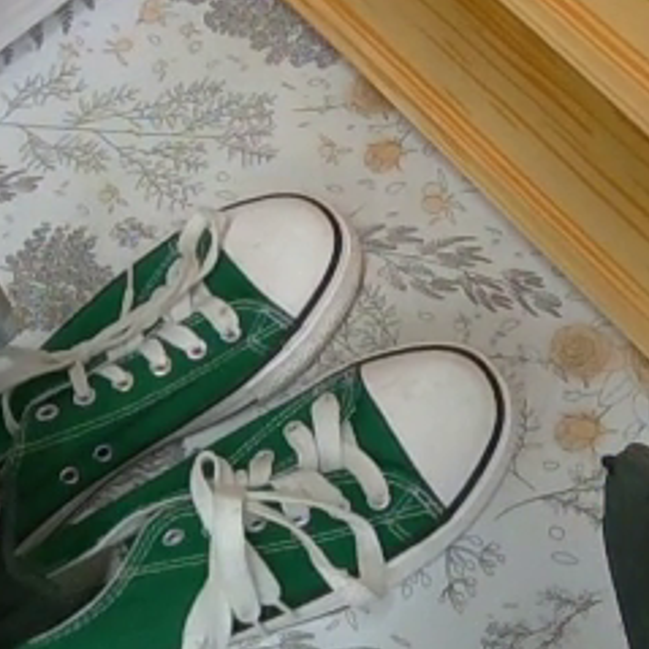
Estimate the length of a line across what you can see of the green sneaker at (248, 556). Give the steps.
Real size ≈ 7.8 cm
Opposite edges: (194, 454), (285, 624)
Size in the image = √((285 - 194)² + (624 - 454)²) = 193 px
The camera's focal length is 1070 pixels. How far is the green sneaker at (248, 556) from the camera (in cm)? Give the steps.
Distance = focal length × real size / size in the image = 1070 × 7.8 / 193 = 43.2 cm
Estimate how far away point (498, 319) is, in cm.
50.6
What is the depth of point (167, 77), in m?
0.58
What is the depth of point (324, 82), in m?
0.57
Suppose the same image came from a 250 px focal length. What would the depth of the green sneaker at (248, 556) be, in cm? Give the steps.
Distance = focal length × real size / size in the image = 250 × 7.8 / 193 = 10.1 cm
